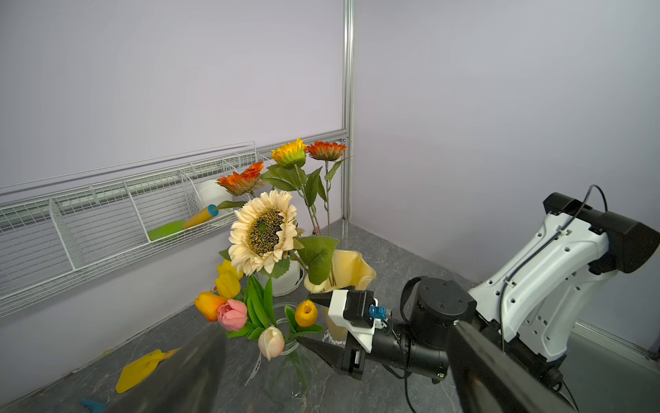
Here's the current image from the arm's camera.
Horizontal alignment with the pink tulip at <232, 311> requires moving which way, left or right?
left
